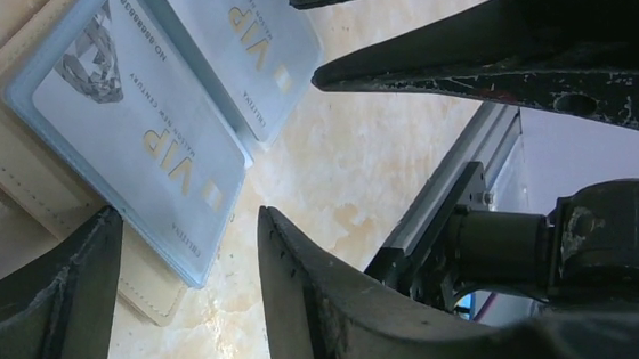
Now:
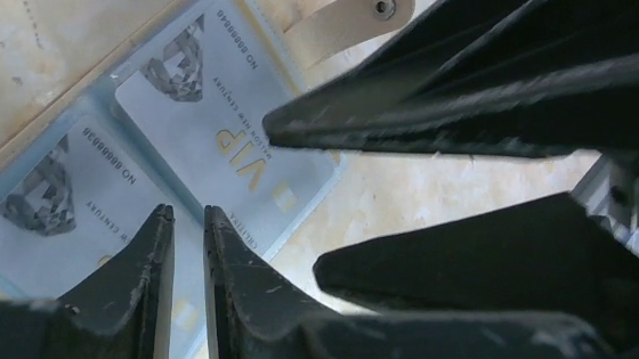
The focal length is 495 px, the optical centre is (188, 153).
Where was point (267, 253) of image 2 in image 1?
[271, 136]
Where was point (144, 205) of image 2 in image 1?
[174, 83]
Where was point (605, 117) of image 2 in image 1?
moved
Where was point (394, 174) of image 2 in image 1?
hidden
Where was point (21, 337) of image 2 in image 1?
on the gripper
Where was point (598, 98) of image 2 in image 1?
moved
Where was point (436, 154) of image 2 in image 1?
moved
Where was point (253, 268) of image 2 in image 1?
on the gripper
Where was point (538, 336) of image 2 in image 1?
on the gripper
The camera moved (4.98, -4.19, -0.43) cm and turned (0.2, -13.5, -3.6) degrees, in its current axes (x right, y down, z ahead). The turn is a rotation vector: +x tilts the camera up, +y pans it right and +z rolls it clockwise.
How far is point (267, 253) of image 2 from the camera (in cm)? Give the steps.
Match in image 1: (271, 136)
Lens distortion: small
Without the rotation = (271, 136) rotated by (-0.2, 13.5, 3.6) degrees = (399, 146)
Parallax in x = 399 - 267 = 132 px
Pixels from centre = 399 - 188 = 211 px
Depth = (focal length × move right - pixels from centre × move ahead) / parallax = (495 × 4.98 - 211 × (-0.43)) / 132 = (2465.1 - (-90.73)) / 132 = 2555.83 / 132 = 19.4 cm
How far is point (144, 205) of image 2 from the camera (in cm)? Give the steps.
Match in image 1: (174, 83)
Lens distortion: small
Without the rotation = (174, 83) rotated by (-0.2, 13.5, 3.6) degrees = (297, 86)
Parallax in x = 297 - 144 = 153 px
Pixels from centre = 297 - 188 = 109 px
Depth = (focal length × move right - pixels from centre × move ahead) / parallax = (495 × 4.98 - 109 × (-0.43)) / 153 = (2465.1 - (-46.87)) / 153 = 2511.97 / 153 = 16.4 cm
